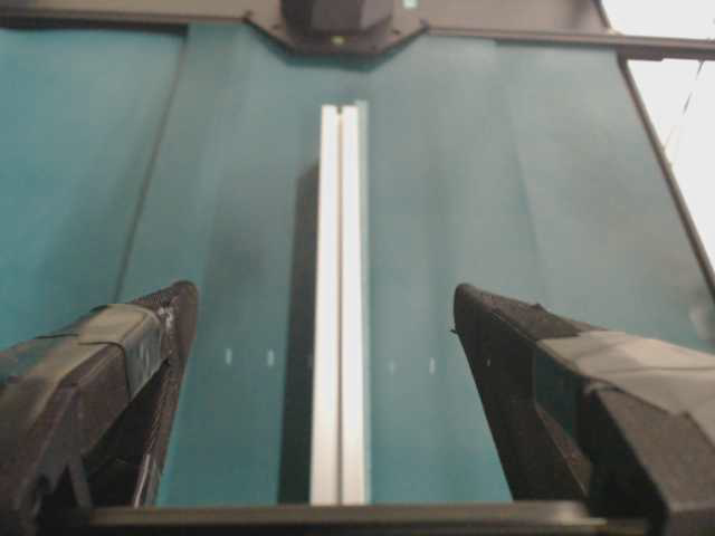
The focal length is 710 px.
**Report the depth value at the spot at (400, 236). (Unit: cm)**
54.3 cm

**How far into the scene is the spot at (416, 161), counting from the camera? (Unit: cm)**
58.3 cm

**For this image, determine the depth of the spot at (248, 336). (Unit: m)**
0.487 m

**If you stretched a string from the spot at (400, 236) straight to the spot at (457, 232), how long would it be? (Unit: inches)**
1.8 in

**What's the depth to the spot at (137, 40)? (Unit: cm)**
63.6 cm

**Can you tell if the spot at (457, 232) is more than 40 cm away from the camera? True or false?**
true

